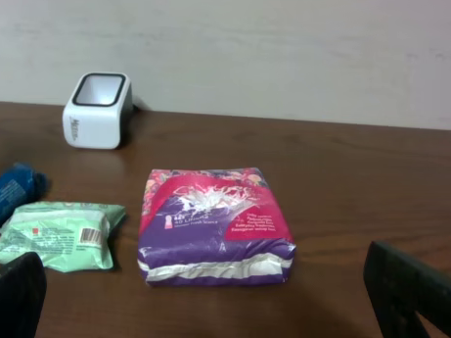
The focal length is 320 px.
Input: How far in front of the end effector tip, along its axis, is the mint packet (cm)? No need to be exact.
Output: About 17 cm.
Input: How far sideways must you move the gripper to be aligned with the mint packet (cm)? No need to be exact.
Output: 13 cm to the left.
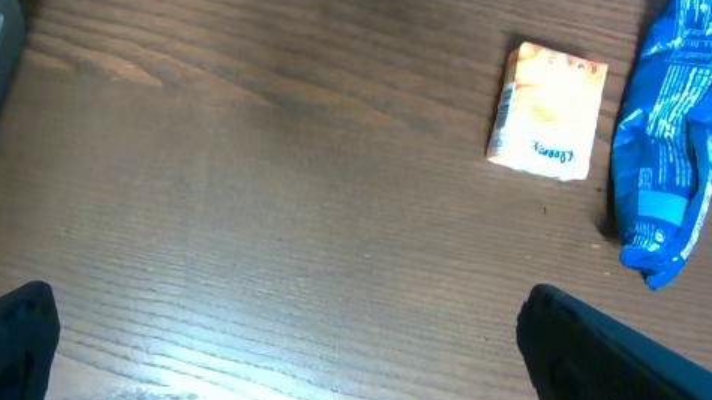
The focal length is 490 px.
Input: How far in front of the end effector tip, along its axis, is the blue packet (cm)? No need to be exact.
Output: About 21 cm.
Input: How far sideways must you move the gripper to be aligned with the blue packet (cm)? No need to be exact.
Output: 25 cm to the right.
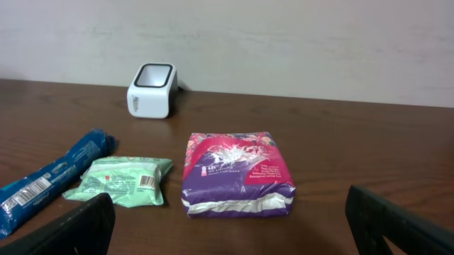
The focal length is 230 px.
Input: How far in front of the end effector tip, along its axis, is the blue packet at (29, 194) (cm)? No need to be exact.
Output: About 14 cm.
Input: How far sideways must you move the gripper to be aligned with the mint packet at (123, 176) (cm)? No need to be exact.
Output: 13 cm to the left.
